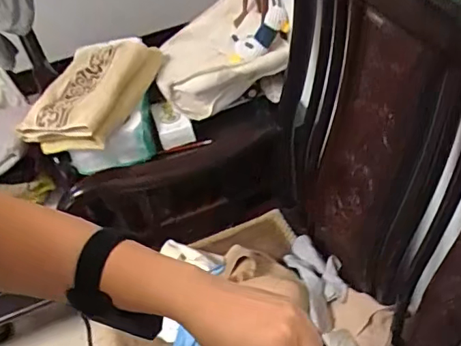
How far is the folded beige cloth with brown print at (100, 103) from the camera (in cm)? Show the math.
Endpoints: (139, 39), (46, 154)
Physical size: about 34.1 cm
Size in pixels = sqrt((139 - 46)^2 + (154 - 39)^2) = 148 px
Focal length: about 490 px
Distance = focal length * physical size / size in pixels = 490 * 34.1 / 148 = 112.9 cm
